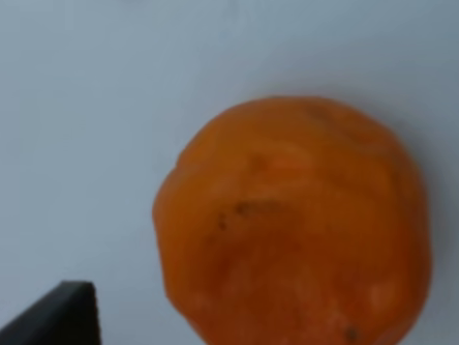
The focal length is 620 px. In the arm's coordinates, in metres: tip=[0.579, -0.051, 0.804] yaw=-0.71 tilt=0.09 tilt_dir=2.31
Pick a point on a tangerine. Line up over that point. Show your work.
Tangerine: pixel (295, 236)
Spot straight below the gripper: (313, 245)
Gap right in the image ≈ -0.004 m
Gap up in the image ≈ 0.002 m
Image right, in the arm's axes = (cos(yaw), sin(yaw)) = (cos(-0.71), sin(-0.71)) = (0.758, -0.652)
Image up, in the arm's axes = (-sin(yaw), cos(yaw)) = (0.652, 0.758)
Move = gap right * image right + gap up * image up = -0.004 * (0.758, -0.652) + 0.002 * (0.652, 0.758) = (-0.002, 0.004) m
Target = tip + move = (0.579, -0.051) + (-0.002, 0.004) = (0.577, -0.047) m
Length of the move = sqrt((-0.002)^2 + 0.004^2) = 0.004 m
Already lined up (within 0.02 m)? 0.004 < 0.02, so yes
